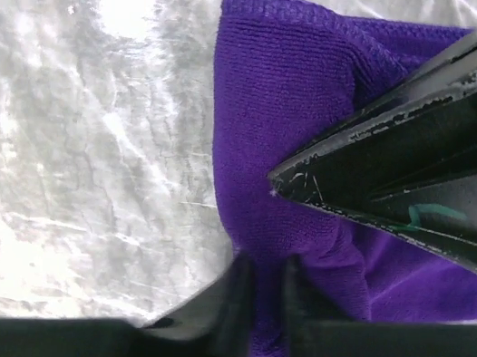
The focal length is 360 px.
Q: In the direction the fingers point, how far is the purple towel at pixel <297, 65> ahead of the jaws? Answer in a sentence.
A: The purple towel at pixel <297, 65> lies ahead of the gripper tips, along the gripper axis, by 0.026 meters.
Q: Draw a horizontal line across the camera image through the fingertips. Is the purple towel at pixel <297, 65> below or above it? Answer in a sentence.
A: The purple towel at pixel <297, 65> appears above the fingertips in the camera image.
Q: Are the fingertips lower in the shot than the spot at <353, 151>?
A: Yes.
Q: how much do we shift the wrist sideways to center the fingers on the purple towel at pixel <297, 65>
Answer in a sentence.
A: Measured sideways from the fingers, the position of the purple towel at pixel <297, 65> is 0.010 meters to the right.
